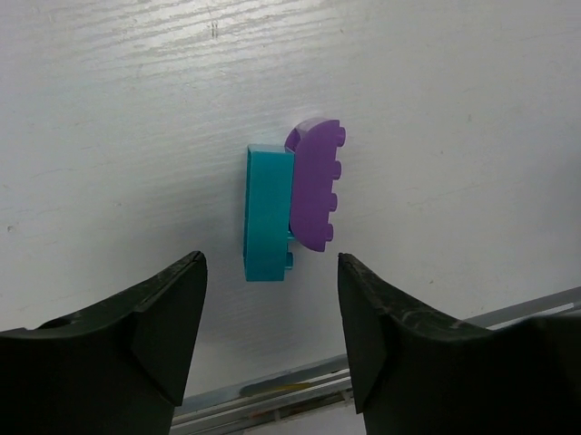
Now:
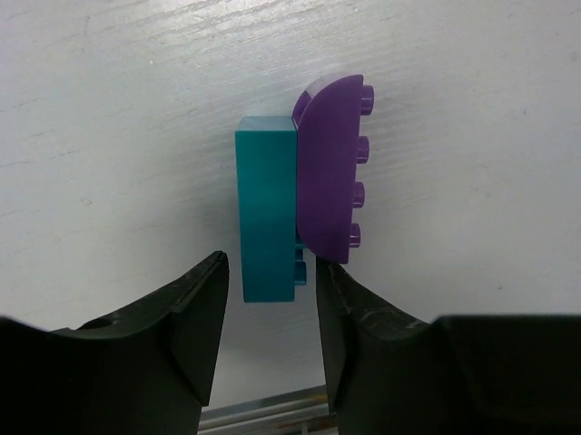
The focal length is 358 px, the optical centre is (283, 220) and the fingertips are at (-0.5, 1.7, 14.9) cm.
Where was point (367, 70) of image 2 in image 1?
[337, 116]
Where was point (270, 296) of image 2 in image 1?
[267, 277]
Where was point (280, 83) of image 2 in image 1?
[276, 122]
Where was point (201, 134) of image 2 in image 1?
[214, 155]
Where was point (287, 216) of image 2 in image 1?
[283, 216]
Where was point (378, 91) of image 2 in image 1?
[347, 131]
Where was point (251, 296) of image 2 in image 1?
[252, 276]
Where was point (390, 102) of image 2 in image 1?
[352, 140]
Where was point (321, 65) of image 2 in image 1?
[306, 111]
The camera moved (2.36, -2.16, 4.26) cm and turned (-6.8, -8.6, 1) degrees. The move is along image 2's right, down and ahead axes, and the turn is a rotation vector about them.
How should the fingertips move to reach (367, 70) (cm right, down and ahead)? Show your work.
In image 1: (337, 116)
Lens distortion: small
Without the rotation = (337, 116) rotated by (6.8, 8.6, -1) degrees = (395, 62)
Shift in x = 395 - 367 = 28 px
Pixels from centre = 395 - 283 = 112 px
Depth = (focal length * move right - pixels from centre * move ahead) / shift = (358 * 2.36 - 112 * 4.26) / 28 = (844.88 - 477.12) / 28 = 367.76 / 28 = 13.1 cm
Right of the camera = (x - centre x) * depth / focal length = (367 - 283) * 13.1 / 358 = 3.1 cm
Down from the camera = (y - centre y) * depth / focal length = (70 - 220) * 13.1 / 358 = -5.5 cm
Offset = (right, down, depth) - fingertips = (3.1, -5.5, 13.1) - (-0.5, 1.7, 14.9) = (3.6, -7.2, -1.8) cm
Between the fingers? no
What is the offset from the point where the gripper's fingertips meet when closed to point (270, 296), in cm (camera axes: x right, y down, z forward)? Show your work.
In image 1: (267, 277)
Lens distortion: small
Without the rotation = (267, 277) rotated by (6.8, 8.6, -1) degrees = (321, 234)
Shift in y = 234 - 296 = -62 px
Pixels from centre = 234 - 220 = 14 px
Depth = (focal length * move down - pixels from centre * move ahead) / shift = (358 * (-2.16) - 14 * 4.26) / (-62) = (-773.28 - 59.64) / (-62) = -832.92 / (-62) = 13.4 cm
Right of the camera = (x - centre x) * depth / focal length = (270 - 283) * 13.4 / 358 = -0.5 cm
Down from the camera = (y - centre y) * depth / focal length = (296 - 220) * 13.4 / 358 = 2.8 cm
Offset = (right, down, depth) - fingertips = (-0.5, 2.8, 13.4) - (-0.5, 1.7, 14.9) = (0.0, 1.1, -1.5) cm
Between the fingers? yes
